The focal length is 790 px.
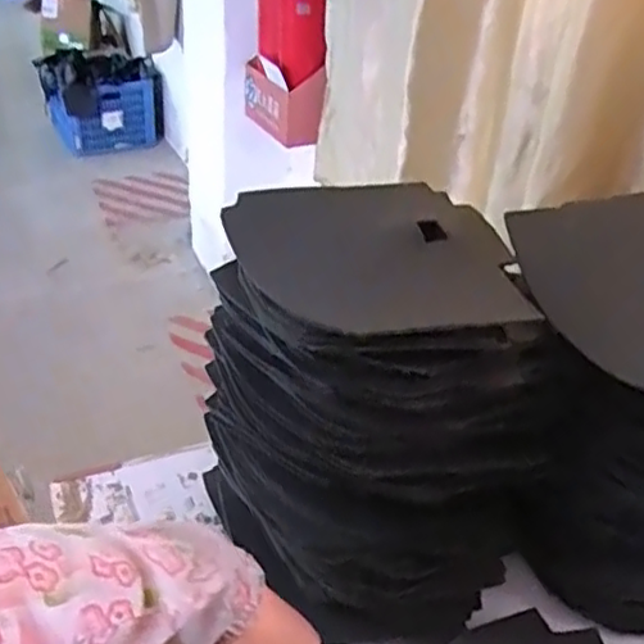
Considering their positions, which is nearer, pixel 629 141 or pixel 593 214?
pixel 593 214

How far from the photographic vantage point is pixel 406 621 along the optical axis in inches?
24.38

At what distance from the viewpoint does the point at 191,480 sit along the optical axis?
0.78 metres

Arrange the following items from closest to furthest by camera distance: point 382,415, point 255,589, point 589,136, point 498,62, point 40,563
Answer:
point 40,563 → point 255,589 → point 382,415 → point 589,136 → point 498,62

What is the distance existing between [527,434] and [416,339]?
0.12 meters

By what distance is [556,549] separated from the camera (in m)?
0.62

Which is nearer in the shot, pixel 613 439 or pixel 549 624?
pixel 613 439

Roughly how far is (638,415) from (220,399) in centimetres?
34.4

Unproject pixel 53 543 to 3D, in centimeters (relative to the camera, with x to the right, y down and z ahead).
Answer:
(-14.1, 11.6, 40.2)

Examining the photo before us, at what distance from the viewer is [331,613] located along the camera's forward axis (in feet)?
2.03

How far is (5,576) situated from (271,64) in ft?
5.83

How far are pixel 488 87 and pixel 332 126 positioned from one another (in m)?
0.53

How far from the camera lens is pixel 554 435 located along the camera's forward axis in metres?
0.57

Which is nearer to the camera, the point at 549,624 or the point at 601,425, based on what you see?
the point at 601,425

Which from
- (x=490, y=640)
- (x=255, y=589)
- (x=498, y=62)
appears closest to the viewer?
(x=255, y=589)

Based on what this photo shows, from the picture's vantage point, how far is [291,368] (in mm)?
565

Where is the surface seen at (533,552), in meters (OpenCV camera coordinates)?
(0.165, 0.181, 0.625)

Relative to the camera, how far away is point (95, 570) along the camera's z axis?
1.309 ft

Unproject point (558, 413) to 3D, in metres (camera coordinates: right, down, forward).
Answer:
(0.165, 0.065, 0.563)

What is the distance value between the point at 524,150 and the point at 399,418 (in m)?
0.91

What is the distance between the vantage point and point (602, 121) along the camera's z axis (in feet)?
3.66

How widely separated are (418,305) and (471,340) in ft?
0.41

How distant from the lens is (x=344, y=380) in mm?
530
